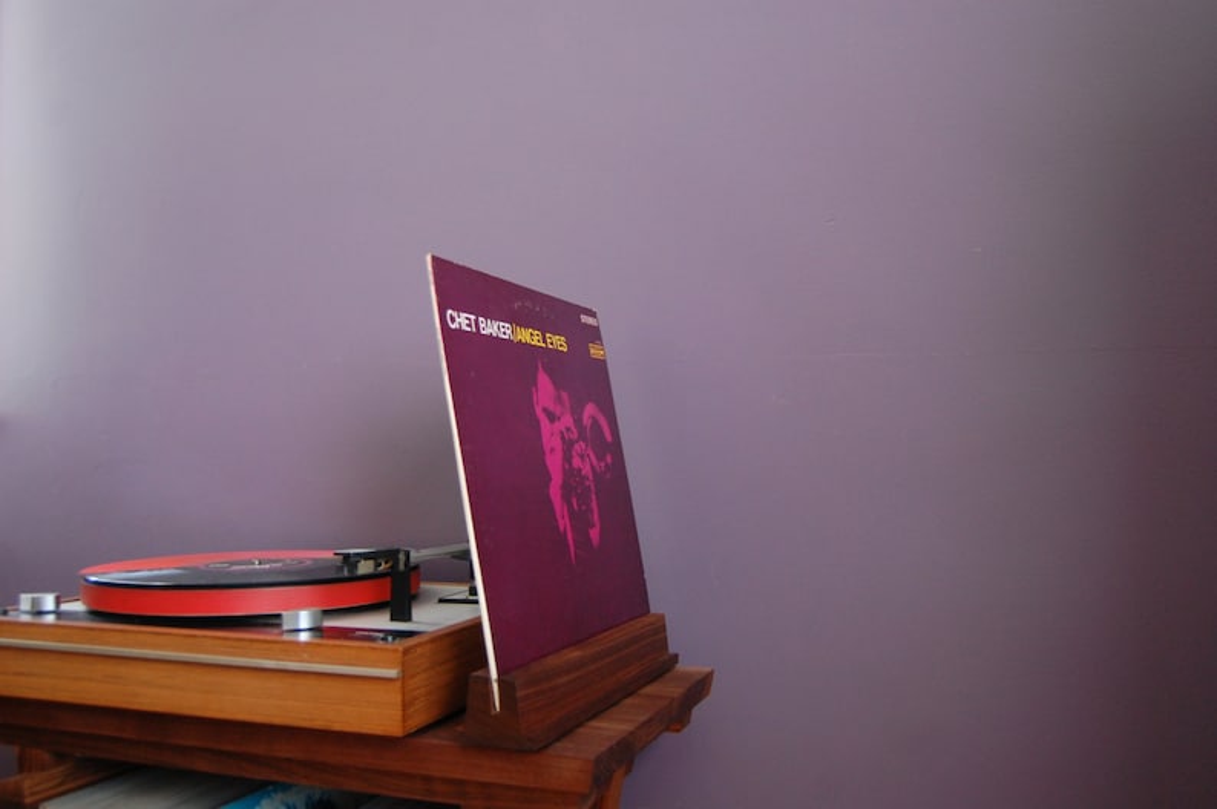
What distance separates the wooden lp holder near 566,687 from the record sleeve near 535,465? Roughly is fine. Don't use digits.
Nineteen centimetres.
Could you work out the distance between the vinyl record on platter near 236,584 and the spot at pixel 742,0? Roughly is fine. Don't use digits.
Eighty-one centimetres.
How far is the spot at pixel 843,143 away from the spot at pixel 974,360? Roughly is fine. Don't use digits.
Twenty-six centimetres.
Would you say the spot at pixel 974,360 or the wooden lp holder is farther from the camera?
The spot at pixel 974,360.
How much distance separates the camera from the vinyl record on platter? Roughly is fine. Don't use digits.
One hundred twenty-eight centimetres.
